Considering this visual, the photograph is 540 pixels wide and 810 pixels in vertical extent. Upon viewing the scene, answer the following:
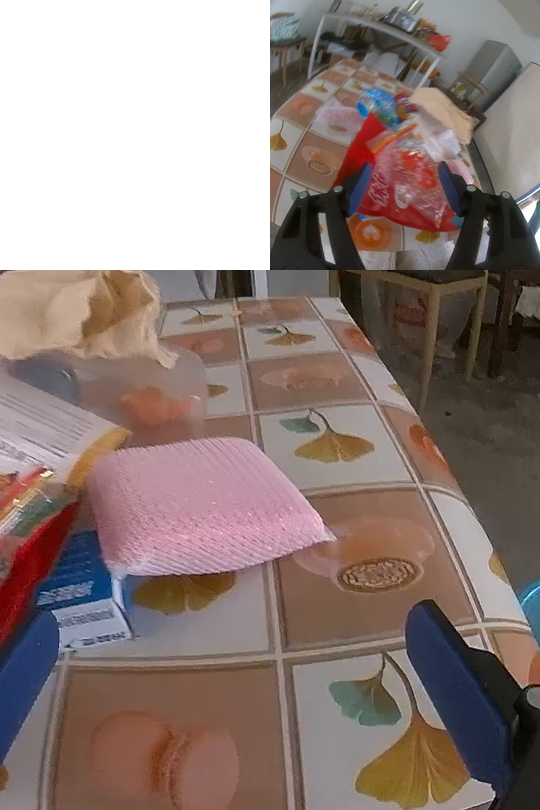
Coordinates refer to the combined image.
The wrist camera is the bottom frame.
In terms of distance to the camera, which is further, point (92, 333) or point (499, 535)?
point (499, 535)

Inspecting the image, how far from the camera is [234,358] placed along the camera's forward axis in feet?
1.264

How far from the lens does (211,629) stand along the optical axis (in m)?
0.188

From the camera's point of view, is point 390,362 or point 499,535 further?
point 390,362

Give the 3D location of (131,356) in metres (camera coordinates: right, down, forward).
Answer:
(-0.070, -0.093, 0.197)

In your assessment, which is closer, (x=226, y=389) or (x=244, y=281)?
(x=226, y=389)

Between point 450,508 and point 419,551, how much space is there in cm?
4.7

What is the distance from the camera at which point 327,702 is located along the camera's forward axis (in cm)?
16.3

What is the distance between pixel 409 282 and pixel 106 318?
40.09 inches

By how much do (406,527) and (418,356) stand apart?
55.97 inches

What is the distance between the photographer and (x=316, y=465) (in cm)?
26.6

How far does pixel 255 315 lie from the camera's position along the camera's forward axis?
46.9 cm

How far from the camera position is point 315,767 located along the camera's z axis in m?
0.145

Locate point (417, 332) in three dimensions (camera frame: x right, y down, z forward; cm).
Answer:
(56.1, -74.6, 139.3)

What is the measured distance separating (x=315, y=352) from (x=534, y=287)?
4.026 ft

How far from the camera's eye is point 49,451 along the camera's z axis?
0.218 m

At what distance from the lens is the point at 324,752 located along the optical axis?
0.487 feet
